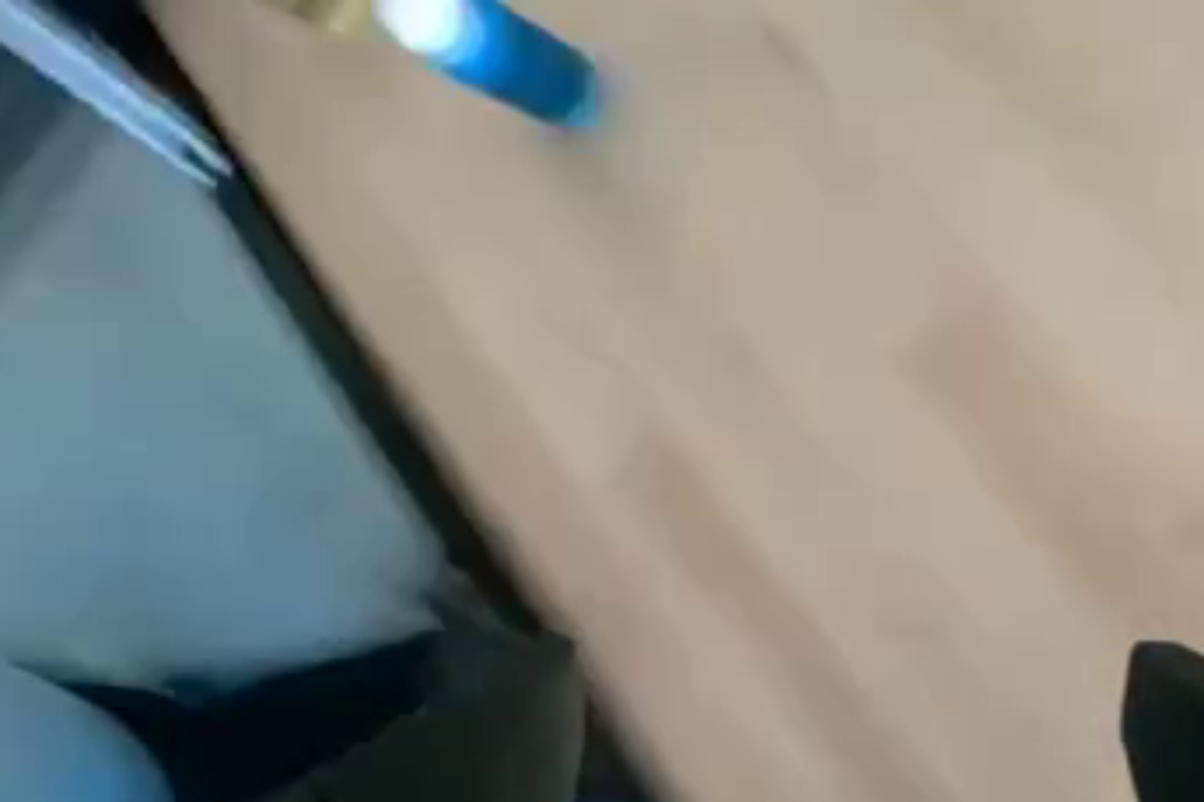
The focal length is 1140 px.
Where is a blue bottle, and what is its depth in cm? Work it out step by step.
Position in the image: (439, 15)
Edges: (460, 83), (507, 9)
Size in the image = √((507 - 460)² + (83 - 9)²) = 88 px
Physical size ≈ 3.2 cm
Depth = focal length × physical size / size in the image = 1140 × 3.2 / 88 = 41.5 cm
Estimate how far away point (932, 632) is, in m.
0.433
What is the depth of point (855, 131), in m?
0.438
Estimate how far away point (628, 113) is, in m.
0.473
